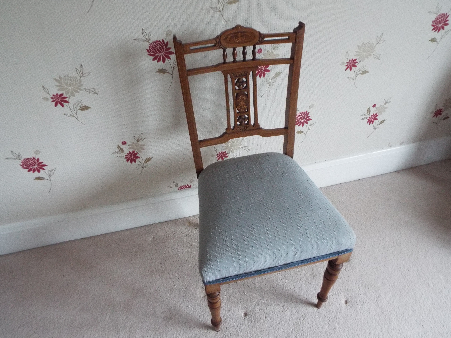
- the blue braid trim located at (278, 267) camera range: 0.918 m.
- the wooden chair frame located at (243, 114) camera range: 1.068 m.
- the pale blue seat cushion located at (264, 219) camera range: 0.920 m.
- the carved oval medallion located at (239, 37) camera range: 0.913 m.
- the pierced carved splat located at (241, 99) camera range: 1.033 m.
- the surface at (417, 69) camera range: 1.327 m.
